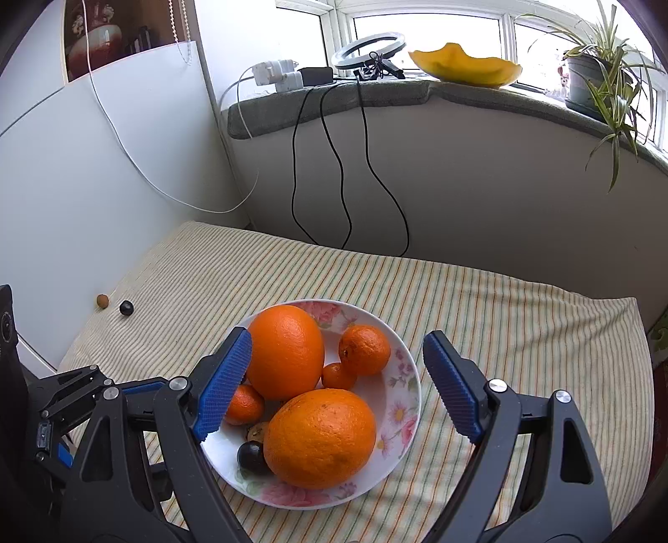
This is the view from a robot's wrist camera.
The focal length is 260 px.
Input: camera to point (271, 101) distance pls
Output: 40.5 cm
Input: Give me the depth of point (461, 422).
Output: 6.5 cm
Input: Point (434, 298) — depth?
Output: 25.3 cm
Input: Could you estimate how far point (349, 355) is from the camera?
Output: 17.3 cm
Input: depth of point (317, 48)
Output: 79.6 cm
